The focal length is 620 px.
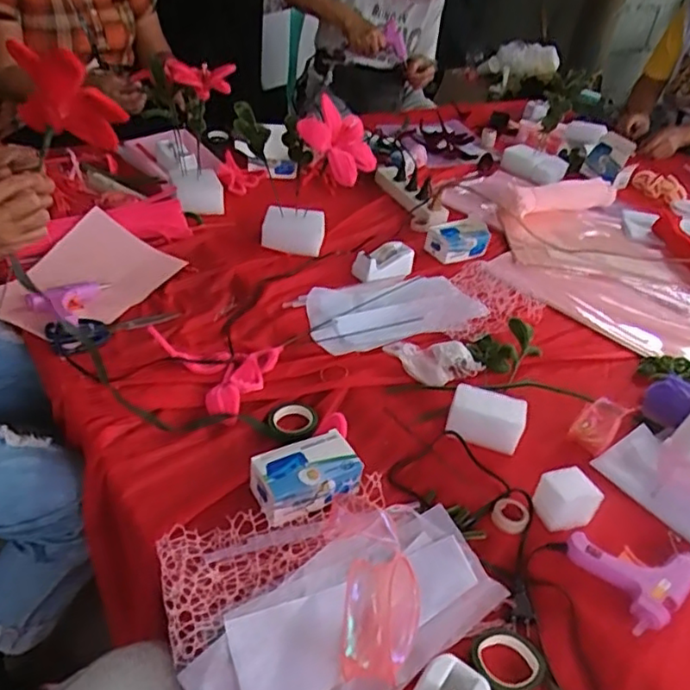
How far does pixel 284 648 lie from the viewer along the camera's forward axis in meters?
0.534

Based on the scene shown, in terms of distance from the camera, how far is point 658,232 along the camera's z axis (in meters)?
1.309

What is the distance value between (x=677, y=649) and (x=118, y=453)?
1.927 ft

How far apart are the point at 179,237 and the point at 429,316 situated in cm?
46.3

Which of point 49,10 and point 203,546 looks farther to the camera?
point 49,10

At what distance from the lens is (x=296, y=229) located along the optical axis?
3.581 feet

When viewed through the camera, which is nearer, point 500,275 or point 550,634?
point 550,634

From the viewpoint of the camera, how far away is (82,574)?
77.4cm

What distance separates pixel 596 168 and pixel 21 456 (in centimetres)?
144.9

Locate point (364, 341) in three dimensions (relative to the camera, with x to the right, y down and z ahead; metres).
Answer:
(0.028, -0.006, 0.899)

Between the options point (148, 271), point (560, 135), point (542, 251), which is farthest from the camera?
point (560, 135)

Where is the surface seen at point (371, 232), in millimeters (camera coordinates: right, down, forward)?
(51, -218, 1208)

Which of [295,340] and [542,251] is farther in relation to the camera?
[542,251]

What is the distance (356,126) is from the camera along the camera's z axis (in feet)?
3.301

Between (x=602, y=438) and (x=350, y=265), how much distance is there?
0.500 m

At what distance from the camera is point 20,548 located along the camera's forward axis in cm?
74.5

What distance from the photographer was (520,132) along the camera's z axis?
68.32 inches

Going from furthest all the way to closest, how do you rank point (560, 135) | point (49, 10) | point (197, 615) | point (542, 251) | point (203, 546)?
point (560, 135)
point (49, 10)
point (542, 251)
point (203, 546)
point (197, 615)

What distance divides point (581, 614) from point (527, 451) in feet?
0.693

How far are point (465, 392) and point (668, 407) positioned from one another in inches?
11.22

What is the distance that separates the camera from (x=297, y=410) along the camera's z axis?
0.778 metres

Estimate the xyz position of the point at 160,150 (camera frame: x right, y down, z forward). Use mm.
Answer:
(-385, -406, 1302)

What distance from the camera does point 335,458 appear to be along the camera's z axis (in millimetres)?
661
